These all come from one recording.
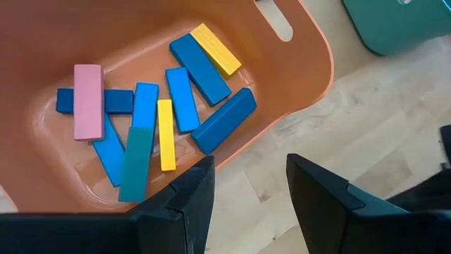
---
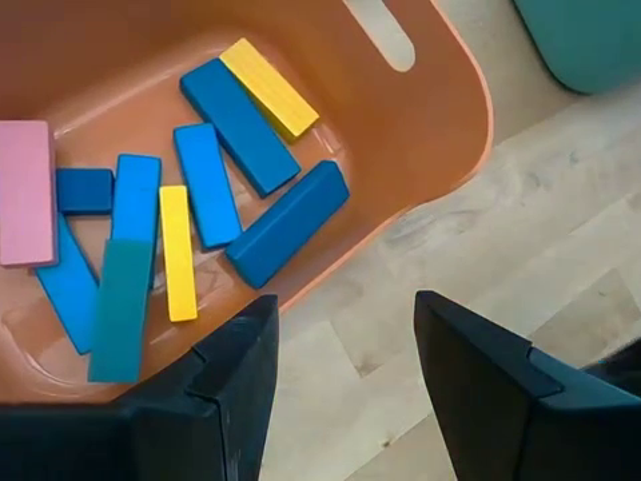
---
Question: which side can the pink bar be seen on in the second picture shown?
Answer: left

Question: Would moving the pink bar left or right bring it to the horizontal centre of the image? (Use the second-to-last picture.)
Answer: right

